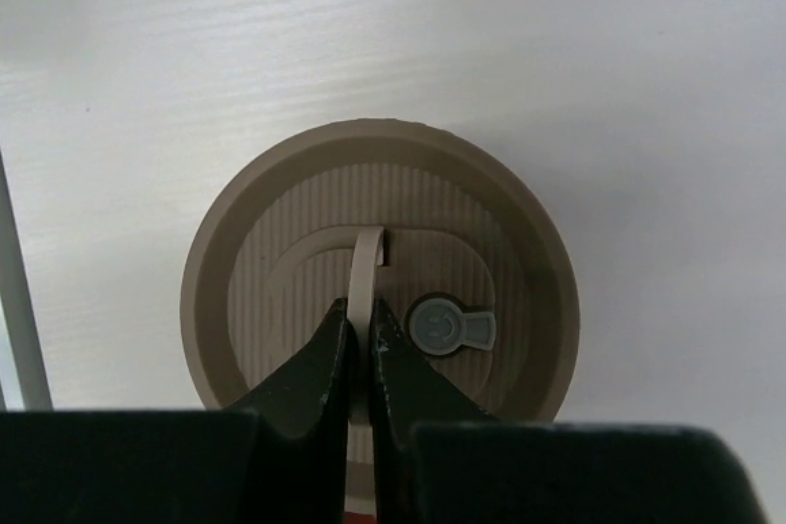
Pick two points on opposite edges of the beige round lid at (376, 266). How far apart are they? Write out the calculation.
True size ≈ 10.9 cm
Edges: (188, 259), (572, 274)
Size in the image = √((572 − 188)² + (274 − 259)²) = 384 px
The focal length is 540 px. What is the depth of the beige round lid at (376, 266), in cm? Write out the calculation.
Depth = focal length × true size / size in the image = 540 × 10.9 / 384 = 15.3 cm
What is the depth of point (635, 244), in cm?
20.2
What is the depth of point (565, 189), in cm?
20.2
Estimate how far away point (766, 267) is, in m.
0.198
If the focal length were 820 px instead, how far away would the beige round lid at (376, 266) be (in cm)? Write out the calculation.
Depth = focal length × true size / size in the image = 820 × 10.9 / 384 = 23.3 cm
